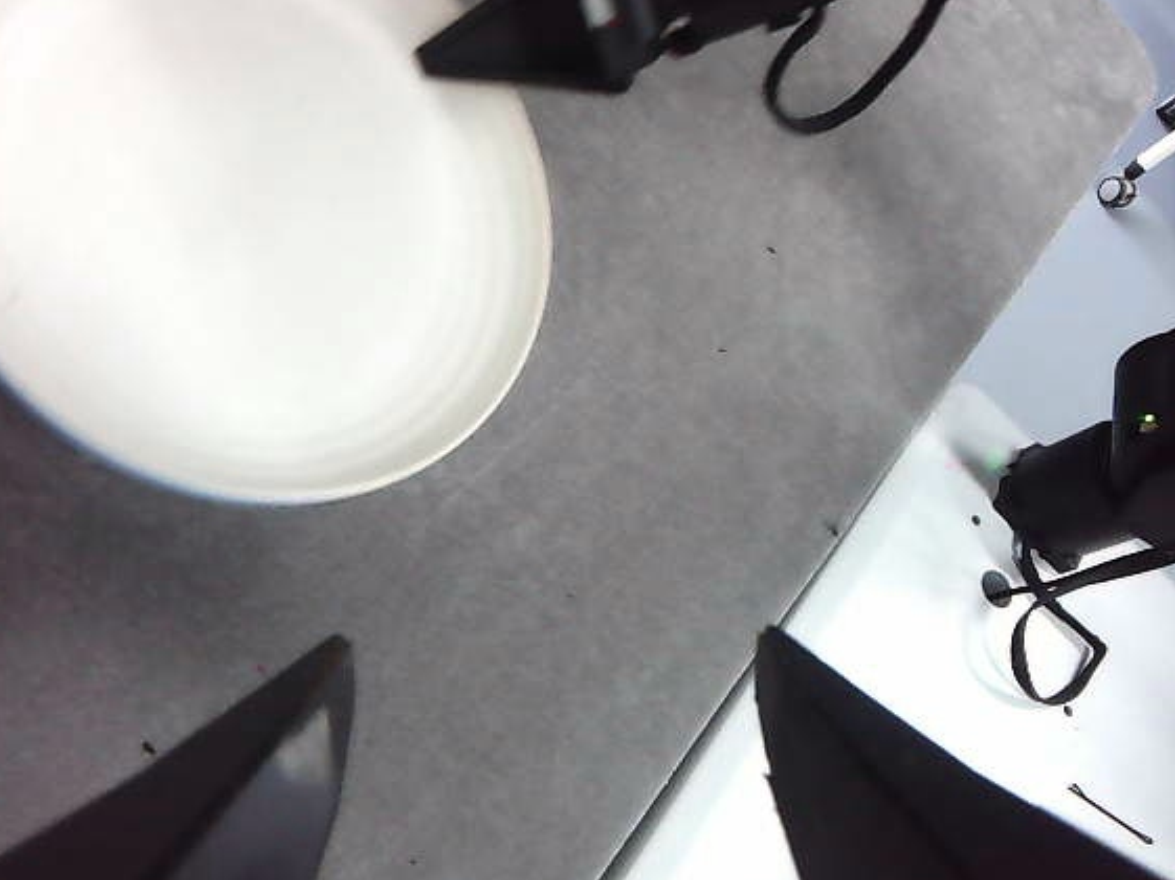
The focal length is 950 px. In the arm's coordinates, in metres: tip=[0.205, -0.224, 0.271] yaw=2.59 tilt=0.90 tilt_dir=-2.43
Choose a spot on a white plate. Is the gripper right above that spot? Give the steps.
White plate: at (246, 250)
Going straight down, the gripper lands at: (307, 832)
Gap right in the image ~ -0.053 m
Gap up in the image ~ 0.178 m
Image right, in the arm's axes = (cos(yaw), sin(yaw)) = (cos(2.59), sin(2.59)) = (-0.852, 0.524)
Image up, in the arm's axes = (-sin(yaw), cos(yaw)) = (-0.524, -0.852)
Move = gap right * image right + gap up * image up = -0.053 * (-0.852, 0.524) + 0.178 * (-0.524, -0.852) = (-0.048, -0.179) m
Target = tip + move = (0.205, -0.224) + (-0.048, -0.179) = (0.157, -0.403) m
Distance to move = sqrt((-0.048)**2 + (-0.179)**2) = 0.185 m
Lined up (within 0.02 m)? 0.185 >= 0.02, so no
